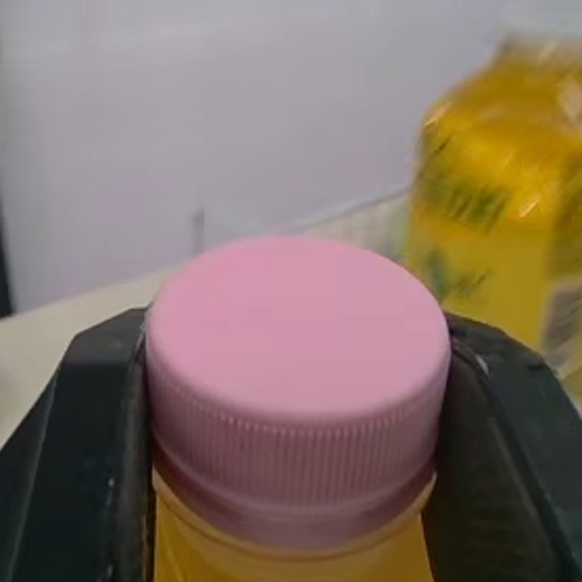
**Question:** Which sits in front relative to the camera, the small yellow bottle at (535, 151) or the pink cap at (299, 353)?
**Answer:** It looks like the pink cap is nearer.

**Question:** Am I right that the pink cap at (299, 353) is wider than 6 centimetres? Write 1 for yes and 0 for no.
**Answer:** 0

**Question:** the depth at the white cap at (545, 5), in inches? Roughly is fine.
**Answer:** It's roughly 8 inches from the lens.

